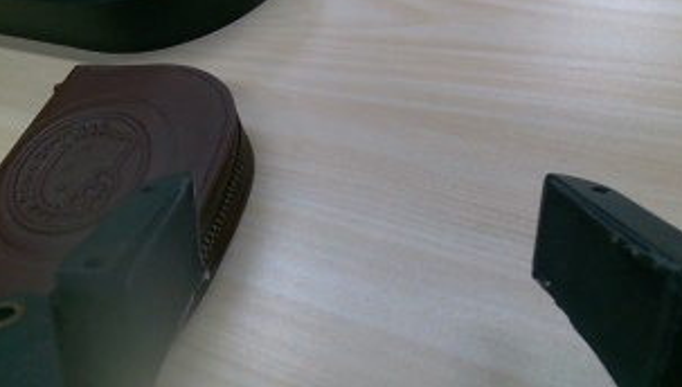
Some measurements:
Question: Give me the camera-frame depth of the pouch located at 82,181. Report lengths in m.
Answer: The camera is 0.152 m from the pouch located at 82,181.

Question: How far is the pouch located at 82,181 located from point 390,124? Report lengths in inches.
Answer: Around 4.2 in.

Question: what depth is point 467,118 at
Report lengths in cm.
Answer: 17.7 cm or so.

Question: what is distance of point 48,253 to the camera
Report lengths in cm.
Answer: It's 13.8 cm away.

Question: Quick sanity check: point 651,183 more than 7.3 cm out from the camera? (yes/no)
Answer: yes

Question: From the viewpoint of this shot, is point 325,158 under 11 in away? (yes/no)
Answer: yes

